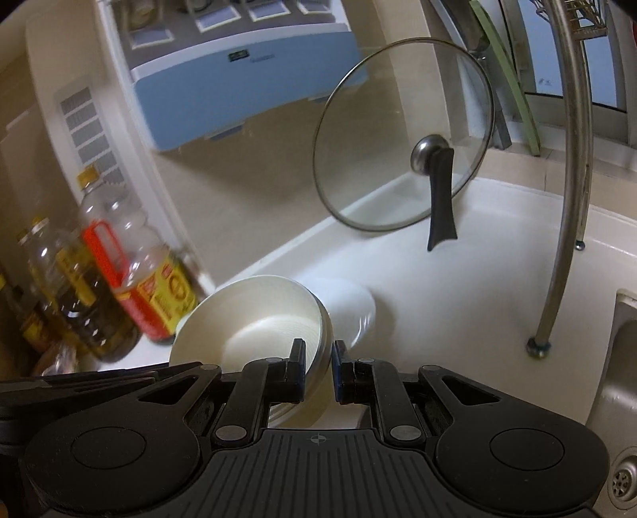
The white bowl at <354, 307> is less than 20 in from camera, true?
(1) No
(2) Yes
2

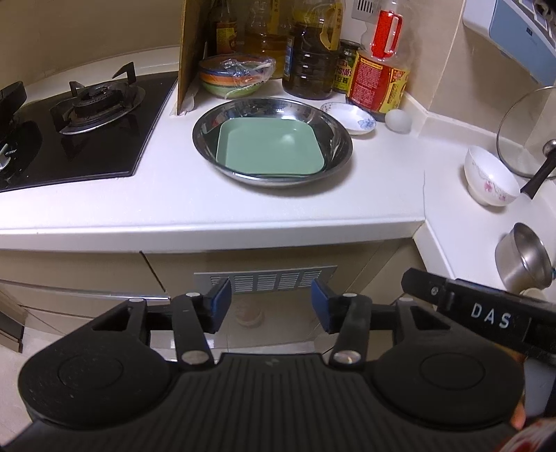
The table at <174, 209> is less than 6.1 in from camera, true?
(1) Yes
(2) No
2

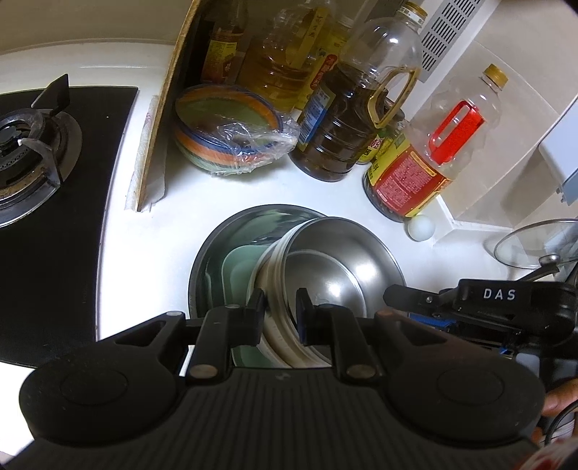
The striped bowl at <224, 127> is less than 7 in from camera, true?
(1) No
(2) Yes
1

